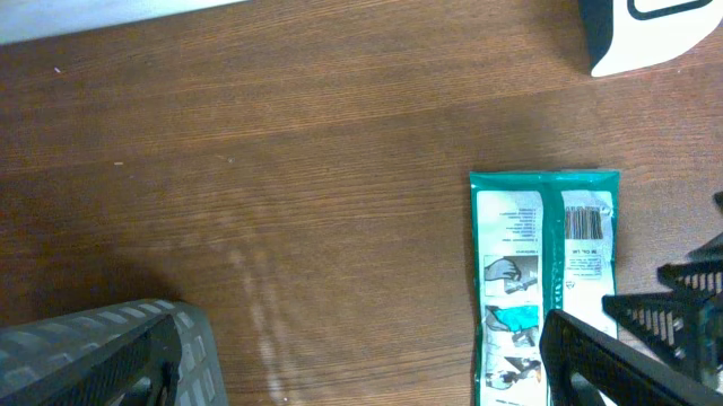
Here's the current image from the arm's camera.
object width the barcode at (583, 221) (cm): 3.4
camera range to the barcode at (583, 221) (cm): 34.6
